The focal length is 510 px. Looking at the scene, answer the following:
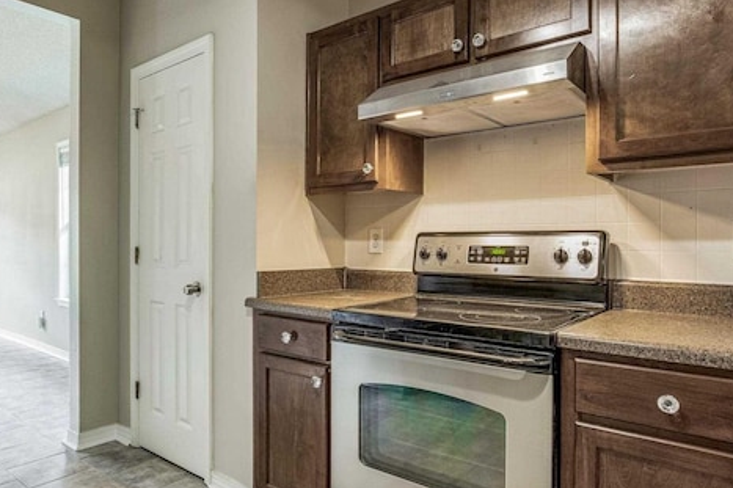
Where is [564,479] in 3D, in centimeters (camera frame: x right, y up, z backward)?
(55, -66, -147)

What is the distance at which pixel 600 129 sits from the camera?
1745 mm

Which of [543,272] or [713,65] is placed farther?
[543,272]

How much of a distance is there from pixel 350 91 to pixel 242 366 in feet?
4.43

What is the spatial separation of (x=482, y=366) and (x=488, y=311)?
1.36 ft

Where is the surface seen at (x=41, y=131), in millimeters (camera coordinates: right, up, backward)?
(-3478, 1209, -5251)

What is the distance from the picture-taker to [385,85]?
2240 mm

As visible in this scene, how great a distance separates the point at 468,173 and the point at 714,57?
1.00 m

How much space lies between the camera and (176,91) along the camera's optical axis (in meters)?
2.69

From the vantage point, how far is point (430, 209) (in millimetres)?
2501

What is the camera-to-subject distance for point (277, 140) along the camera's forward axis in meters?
2.36

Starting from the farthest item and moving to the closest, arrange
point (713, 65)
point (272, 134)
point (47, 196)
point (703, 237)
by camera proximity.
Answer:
point (47, 196) → point (272, 134) → point (703, 237) → point (713, 65)

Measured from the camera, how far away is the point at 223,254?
2.40m

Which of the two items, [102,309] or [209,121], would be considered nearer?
[209,121]

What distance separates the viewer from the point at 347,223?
2.78 m

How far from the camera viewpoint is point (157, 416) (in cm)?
278

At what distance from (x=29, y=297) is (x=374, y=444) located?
17.2 ft

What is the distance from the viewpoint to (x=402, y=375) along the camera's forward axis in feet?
5.73

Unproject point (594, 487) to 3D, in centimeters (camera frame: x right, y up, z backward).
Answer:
(61, -66, -142)

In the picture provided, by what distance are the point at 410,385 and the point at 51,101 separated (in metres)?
4.80

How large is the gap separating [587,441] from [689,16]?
4.14 feet

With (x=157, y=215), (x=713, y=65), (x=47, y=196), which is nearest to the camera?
(x=713, y=65)
